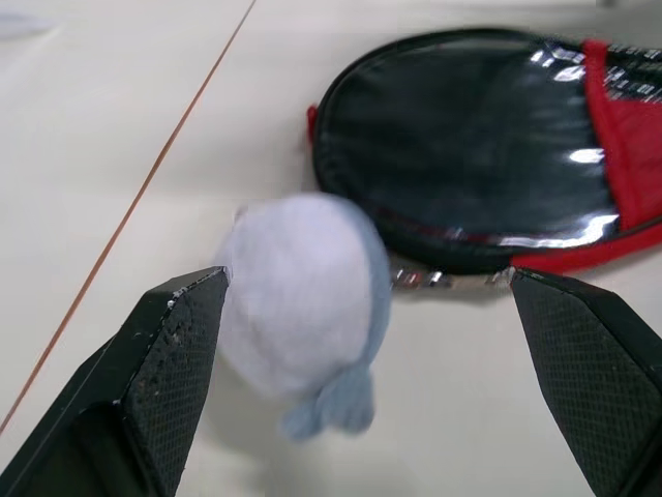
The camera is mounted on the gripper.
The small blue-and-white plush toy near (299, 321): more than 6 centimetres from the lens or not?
yes

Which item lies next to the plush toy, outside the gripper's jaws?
A black and red case

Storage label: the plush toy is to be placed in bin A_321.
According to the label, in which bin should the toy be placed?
Bin A_321

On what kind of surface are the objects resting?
A plain white tabletop

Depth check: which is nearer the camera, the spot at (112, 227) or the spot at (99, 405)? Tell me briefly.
The spot at (99, 405), I think.

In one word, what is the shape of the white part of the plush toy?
Round

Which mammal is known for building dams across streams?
The beaver

